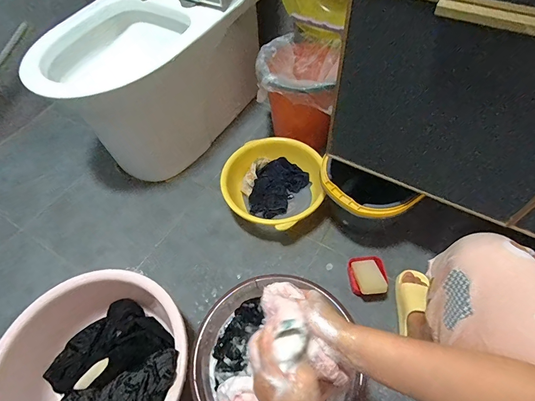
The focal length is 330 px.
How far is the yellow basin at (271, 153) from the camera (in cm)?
98.5
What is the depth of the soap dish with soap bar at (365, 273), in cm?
84.8
